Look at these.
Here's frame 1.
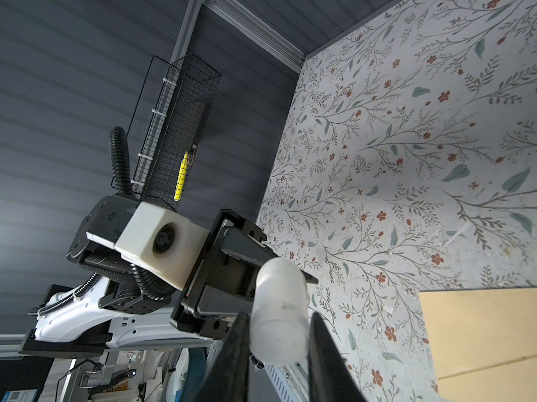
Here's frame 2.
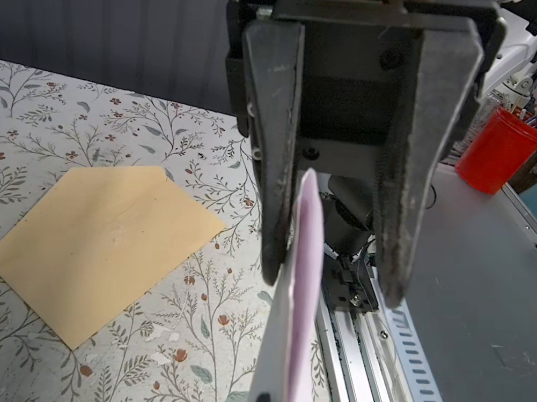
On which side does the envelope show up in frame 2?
left
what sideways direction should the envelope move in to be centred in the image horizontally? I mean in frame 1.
left
